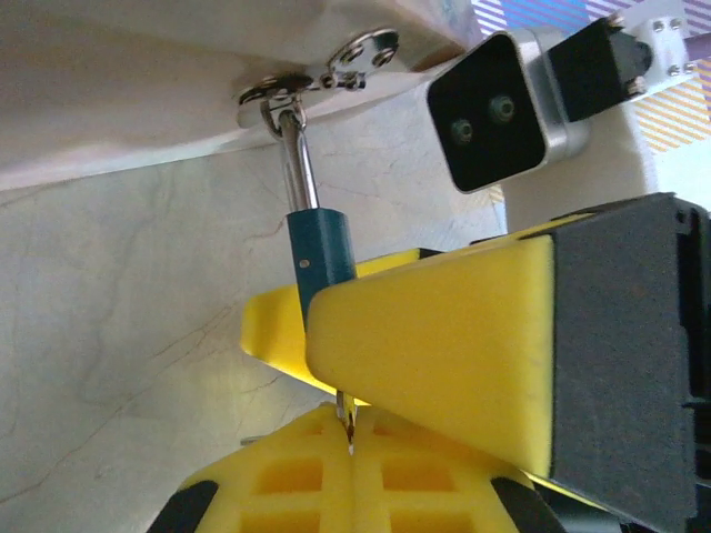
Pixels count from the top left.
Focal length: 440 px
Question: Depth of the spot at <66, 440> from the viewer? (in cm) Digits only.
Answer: 9.2

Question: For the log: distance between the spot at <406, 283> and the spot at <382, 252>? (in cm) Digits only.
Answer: 18.0

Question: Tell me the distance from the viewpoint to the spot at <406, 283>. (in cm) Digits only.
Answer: 6.8

